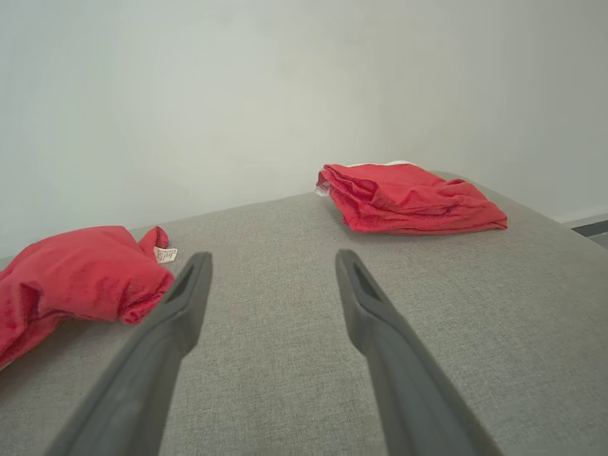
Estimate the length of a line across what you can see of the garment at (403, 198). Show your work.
Actual span ~ 16.3 cm
Endpoints: (332, 198), (487, 198)
Span in pixels = 487 - 332 = 155 px
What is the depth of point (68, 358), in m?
0.246
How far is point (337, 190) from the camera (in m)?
0.357
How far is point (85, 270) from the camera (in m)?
0.247
